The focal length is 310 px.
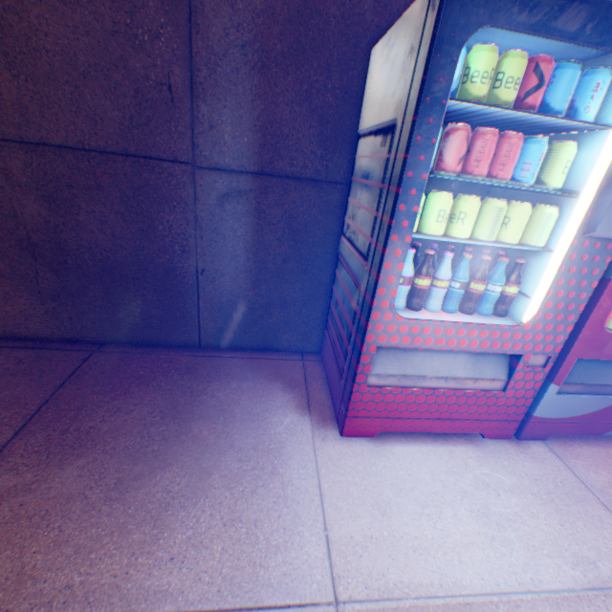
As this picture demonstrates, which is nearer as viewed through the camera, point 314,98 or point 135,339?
point 314,98

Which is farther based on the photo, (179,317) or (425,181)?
(179,317)

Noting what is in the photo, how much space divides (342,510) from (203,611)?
64cm

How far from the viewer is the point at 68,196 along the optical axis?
6.14ft

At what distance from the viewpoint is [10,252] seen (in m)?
1.98

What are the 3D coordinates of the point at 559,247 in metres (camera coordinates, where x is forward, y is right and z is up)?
(1.45, 1.20, 0.28)

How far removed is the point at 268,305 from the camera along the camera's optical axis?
231 cm

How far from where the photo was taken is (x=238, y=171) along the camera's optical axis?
1898 millimetres

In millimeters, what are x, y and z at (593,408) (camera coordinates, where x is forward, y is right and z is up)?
(1874, 1760, -630)

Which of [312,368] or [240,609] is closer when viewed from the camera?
[240,609]

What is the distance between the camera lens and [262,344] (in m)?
2.45

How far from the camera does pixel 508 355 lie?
5.68ft

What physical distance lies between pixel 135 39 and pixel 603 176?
231 centimetres

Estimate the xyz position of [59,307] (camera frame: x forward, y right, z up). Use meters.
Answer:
(2.17, -1.74, -0.01)

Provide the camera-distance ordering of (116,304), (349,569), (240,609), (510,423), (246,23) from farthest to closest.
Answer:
(116,304), (510,423), (246,23), (349,569), (240,609)

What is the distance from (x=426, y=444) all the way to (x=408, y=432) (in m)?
0.11

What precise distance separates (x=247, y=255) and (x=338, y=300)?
0.71 metres

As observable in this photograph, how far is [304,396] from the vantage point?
6.74 feet

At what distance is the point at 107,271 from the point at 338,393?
1.75 metres

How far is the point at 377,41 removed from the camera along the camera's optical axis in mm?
1683

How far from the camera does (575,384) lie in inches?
70.6

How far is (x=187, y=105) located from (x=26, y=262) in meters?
1.48

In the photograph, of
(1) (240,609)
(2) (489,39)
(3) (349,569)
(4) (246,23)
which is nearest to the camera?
(1) (240,609)
